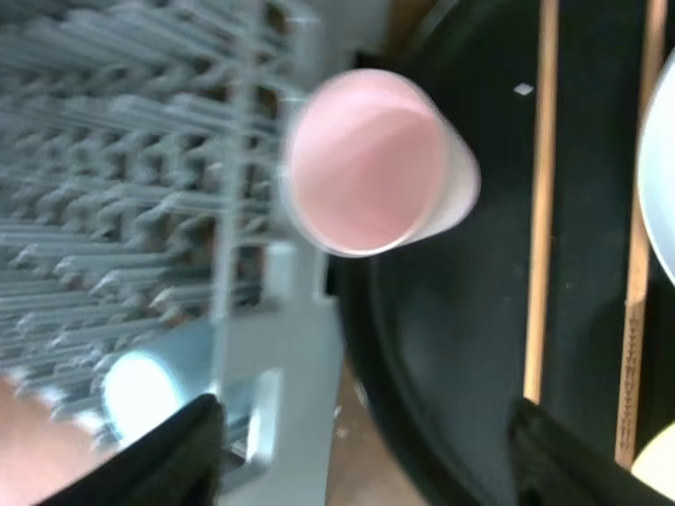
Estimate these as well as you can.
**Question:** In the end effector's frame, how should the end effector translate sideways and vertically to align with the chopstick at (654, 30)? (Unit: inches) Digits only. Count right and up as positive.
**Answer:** (5.2, 3.1)

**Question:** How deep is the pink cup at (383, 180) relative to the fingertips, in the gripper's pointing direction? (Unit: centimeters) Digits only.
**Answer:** 13.9

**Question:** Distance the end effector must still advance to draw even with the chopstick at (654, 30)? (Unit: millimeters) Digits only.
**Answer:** 157

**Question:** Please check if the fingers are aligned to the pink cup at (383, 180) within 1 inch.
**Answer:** Yes.

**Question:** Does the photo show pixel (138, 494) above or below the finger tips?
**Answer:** Below.

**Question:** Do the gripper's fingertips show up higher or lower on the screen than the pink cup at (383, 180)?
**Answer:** Lower.

